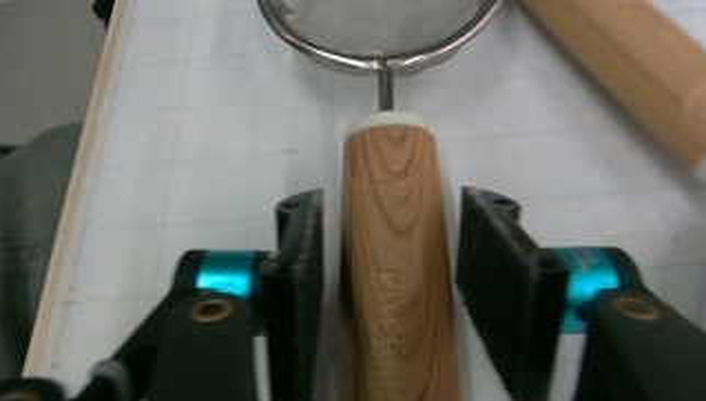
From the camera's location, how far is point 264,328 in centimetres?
7.4

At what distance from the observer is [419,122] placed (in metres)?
0.10

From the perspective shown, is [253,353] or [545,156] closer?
[253,353]

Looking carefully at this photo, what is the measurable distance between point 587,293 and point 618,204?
6.0 centimetres

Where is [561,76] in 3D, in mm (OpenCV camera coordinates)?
(59, -35, 138)

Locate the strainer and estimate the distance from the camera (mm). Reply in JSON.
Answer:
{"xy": [388, 222], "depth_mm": 94}

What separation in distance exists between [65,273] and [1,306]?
0.372 ft

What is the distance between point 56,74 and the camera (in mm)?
1072

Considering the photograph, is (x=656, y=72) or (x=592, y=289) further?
(x=656, y=72)

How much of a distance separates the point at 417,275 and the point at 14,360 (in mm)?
195

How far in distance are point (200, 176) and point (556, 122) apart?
0.325ft

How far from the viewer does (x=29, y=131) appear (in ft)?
3.29

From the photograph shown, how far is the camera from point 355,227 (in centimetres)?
9.2

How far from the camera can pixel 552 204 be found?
12.0cm

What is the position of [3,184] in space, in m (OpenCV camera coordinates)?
(-0.167, -0.007, 0.224)

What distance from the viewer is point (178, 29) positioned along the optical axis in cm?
16.3

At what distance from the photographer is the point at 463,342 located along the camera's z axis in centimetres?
10.7

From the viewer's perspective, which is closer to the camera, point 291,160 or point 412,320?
point 412,320
